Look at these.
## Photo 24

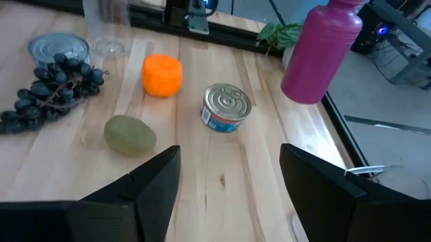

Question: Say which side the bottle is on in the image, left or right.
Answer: Right.

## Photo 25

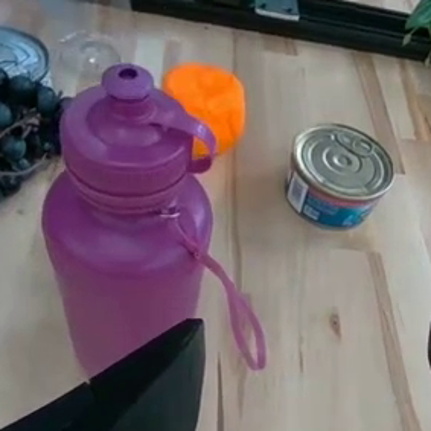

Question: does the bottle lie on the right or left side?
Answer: Left.

